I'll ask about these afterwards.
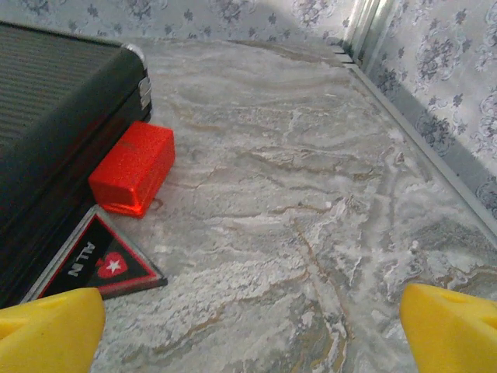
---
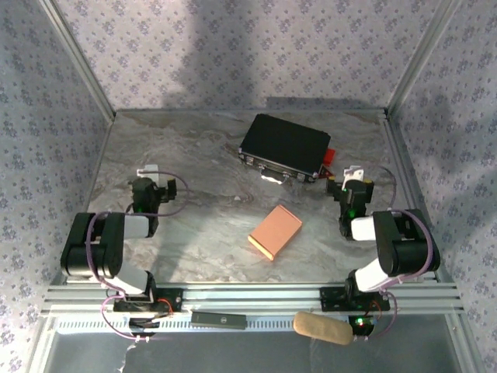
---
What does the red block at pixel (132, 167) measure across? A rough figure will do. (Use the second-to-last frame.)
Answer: Probably around 0.04 metres.
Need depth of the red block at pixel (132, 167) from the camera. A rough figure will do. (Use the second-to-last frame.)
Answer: I'd estimate 0.18 metres.
